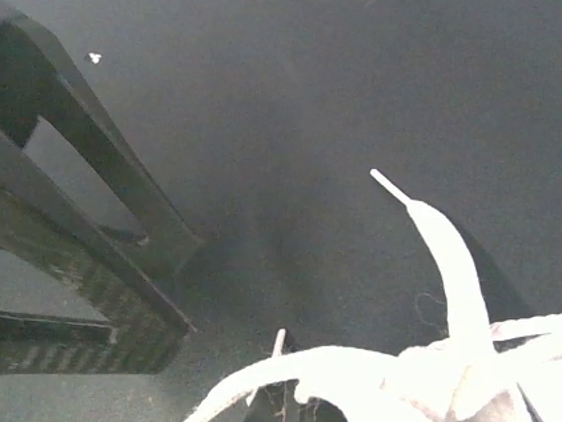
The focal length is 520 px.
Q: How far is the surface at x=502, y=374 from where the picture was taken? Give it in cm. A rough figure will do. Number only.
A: 11
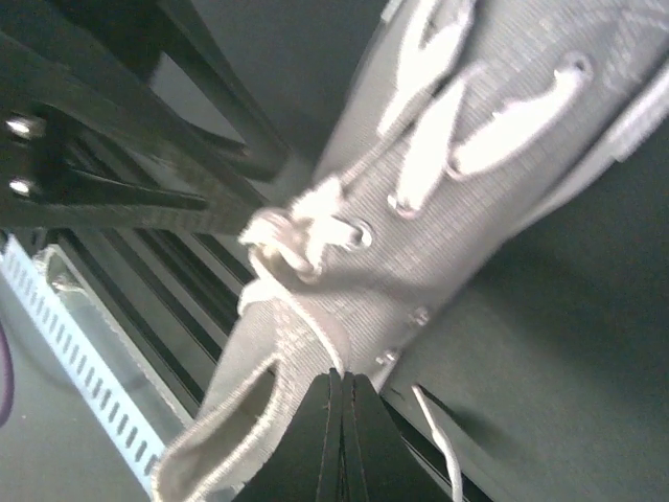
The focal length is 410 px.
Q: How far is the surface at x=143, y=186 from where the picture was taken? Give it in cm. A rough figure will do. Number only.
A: 13
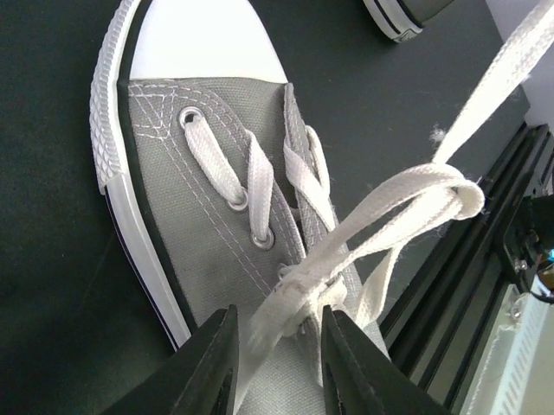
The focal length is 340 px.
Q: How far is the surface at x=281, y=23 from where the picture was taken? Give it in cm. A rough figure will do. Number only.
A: 22
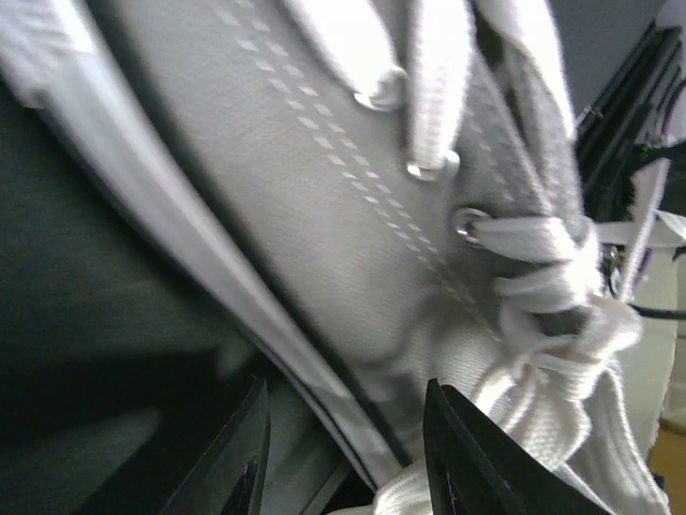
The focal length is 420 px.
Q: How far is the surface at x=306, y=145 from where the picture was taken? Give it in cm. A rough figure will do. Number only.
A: 7
